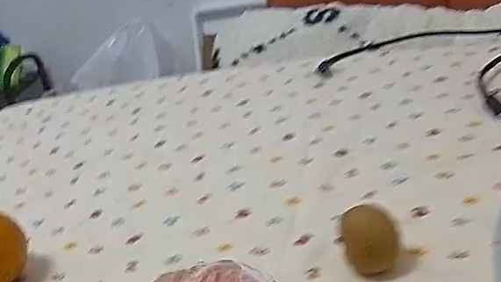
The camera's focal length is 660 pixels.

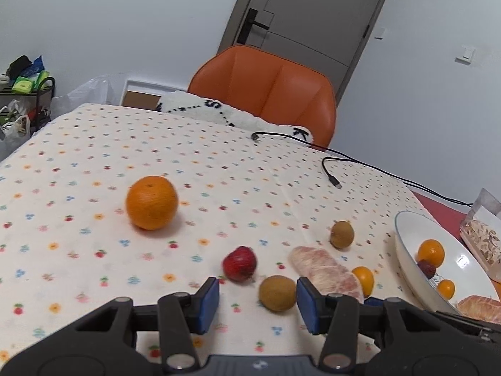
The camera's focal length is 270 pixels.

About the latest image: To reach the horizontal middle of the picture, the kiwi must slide left.
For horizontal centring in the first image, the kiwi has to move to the left.
